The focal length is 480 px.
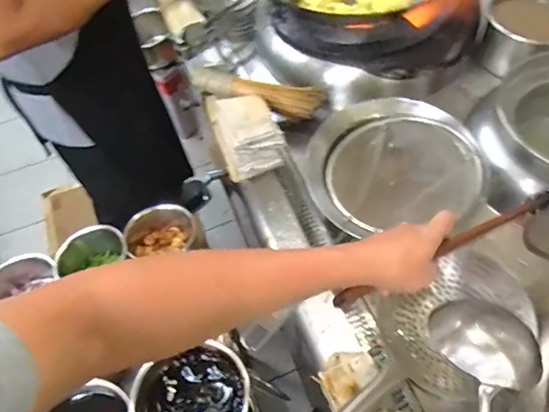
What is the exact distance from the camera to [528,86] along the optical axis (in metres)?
0.917

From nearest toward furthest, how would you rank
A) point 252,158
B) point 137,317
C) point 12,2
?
point 137,317, point 12,2, point 252,158

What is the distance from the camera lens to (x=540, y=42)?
102.1cm

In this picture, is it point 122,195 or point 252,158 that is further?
point 122,195

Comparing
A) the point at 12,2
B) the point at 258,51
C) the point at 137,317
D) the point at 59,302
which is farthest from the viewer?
the point at 258,51

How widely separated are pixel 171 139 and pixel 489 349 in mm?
1048

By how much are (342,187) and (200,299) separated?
18.27 inches

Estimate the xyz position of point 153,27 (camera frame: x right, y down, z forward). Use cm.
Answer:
(-41.8, -61.5, 166.7)

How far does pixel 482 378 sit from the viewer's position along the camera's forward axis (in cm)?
55.3

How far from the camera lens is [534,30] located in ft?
3.398

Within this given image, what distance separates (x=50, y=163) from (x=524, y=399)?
174.8 cm

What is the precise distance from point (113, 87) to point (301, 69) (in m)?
0.442

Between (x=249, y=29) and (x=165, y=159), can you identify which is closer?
(x=249, y=29)

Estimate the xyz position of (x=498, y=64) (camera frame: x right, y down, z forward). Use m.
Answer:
(0.507, -0.320, 1.066)

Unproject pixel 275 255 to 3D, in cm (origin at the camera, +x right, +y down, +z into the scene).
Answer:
(0.1, 4.4, 42.7)

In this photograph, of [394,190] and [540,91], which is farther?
[540,91]

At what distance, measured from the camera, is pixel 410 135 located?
82.8cm

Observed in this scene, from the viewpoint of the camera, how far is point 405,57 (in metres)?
1.012

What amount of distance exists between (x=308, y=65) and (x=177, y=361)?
0.763m

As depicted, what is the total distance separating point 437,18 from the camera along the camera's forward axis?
997 mm

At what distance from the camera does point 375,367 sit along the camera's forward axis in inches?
28.34

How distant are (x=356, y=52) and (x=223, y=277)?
2.499ft

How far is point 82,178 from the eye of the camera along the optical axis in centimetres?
126.7
